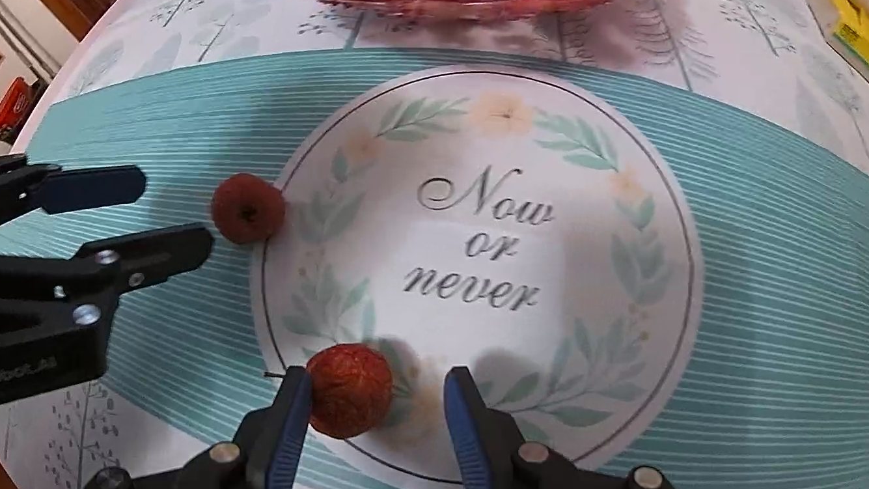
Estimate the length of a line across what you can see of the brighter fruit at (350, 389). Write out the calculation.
Real span ≈ 3.1 cm
Edge pixels: (348, 344), (354, 437)
Span in pixels = sqrt((354 - 348)^2 + (437 - 344)^2) = 93 px
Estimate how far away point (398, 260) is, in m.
0.163
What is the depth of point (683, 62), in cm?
16.2
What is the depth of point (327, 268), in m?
0.170
